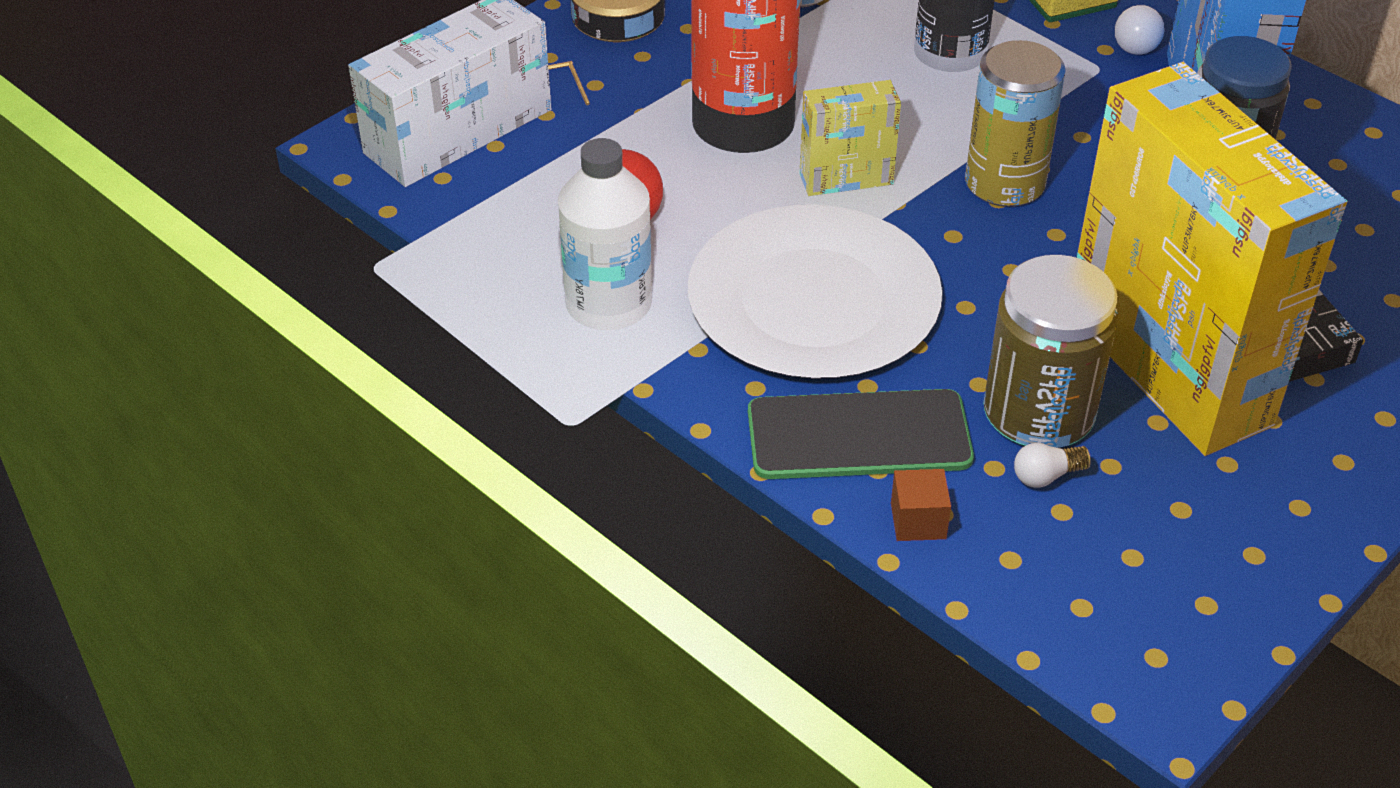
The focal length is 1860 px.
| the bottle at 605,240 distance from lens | 4 ft |
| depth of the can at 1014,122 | 5 ft |
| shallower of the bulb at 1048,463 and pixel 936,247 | the bulb at 1048,463 |
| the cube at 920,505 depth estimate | 4 ft |
